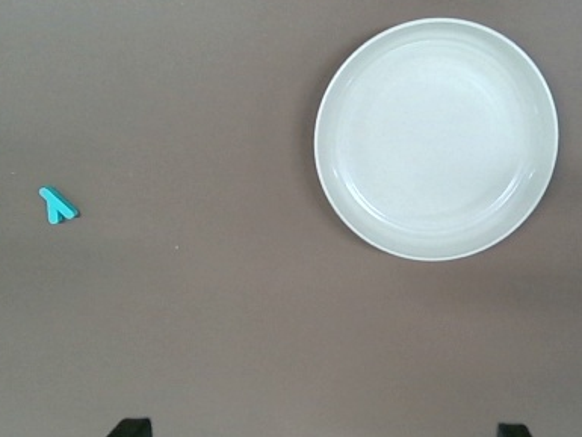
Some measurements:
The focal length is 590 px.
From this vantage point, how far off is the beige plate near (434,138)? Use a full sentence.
The beige plate near (434,138) is at a depth of 47.9 cm.
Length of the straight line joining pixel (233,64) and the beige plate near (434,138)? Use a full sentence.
The vector from pixel (233,64) to the beige plate near (434,138) has a length of 17.6 cm.
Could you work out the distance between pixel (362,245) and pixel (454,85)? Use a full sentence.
The actual distance between pixel (362,245) and pixel (454,85) is close to 15.9 cm.
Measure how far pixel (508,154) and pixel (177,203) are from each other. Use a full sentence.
In the real scene, pixel (508,154) and pixel (177,203) are separated by 28.8 cm, point to point.
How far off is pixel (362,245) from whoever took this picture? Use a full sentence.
Pixel (362,245) is at a depth of 51.8 cm.
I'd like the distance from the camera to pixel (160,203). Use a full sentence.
From the viewpoint of this photo, pixel (160,203) is 53.0 cm away.
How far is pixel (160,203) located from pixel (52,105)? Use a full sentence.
Pixel (160,203) and pixel (52,105) sit about 11.9 cm from each other.
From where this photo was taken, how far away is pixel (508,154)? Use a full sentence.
The distance from the camera to pixel (508,154) is 47.4 cm.
